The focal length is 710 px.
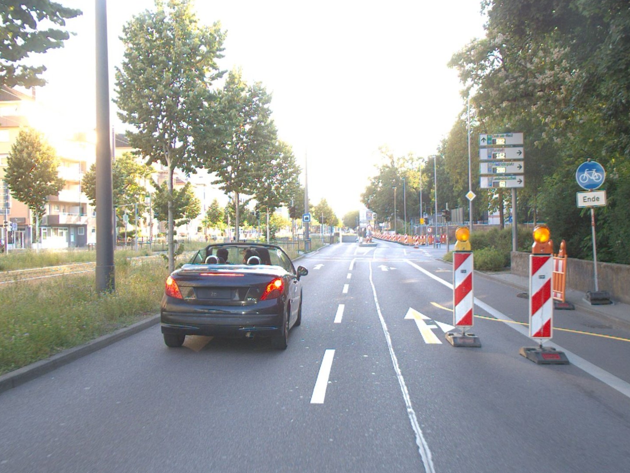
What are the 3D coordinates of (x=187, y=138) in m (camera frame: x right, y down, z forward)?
(-3.19, -2.32, 17.56)

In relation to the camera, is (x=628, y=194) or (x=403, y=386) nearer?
(x=403, y=386)

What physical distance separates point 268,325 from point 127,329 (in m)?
2.64

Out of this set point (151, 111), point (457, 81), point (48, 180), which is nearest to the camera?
point (151, 111)

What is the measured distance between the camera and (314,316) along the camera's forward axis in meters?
13.0

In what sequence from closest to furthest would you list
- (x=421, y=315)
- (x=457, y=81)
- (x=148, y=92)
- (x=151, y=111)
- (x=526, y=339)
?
1. (x=526, y=339)
2. (x=421, y=315)
3. (x=151, y=111)
4. (x=148, y=92)
5. (x=457, y=81)

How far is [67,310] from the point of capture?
32.5 ft

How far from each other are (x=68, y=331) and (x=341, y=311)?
5992mm

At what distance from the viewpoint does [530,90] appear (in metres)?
23.5

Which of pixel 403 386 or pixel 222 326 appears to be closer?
pixel 403 386

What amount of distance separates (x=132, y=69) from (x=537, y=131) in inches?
766

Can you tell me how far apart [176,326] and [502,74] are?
17387mm

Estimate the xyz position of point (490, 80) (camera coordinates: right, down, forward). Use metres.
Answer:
(6.17, -5.23, 24.90)

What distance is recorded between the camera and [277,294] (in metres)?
8.95

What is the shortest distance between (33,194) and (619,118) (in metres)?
30.7

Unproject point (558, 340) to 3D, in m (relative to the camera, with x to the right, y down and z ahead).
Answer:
(3.60, 1.47, 10.47)

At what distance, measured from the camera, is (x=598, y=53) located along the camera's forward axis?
11.8 m

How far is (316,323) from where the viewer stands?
1200cm

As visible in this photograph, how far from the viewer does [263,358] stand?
869 centimetres

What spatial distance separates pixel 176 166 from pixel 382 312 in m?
7.10

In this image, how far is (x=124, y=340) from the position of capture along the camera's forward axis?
9915mm

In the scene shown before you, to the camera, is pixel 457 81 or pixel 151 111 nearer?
pixel 151 111

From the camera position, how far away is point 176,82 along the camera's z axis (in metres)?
19.2
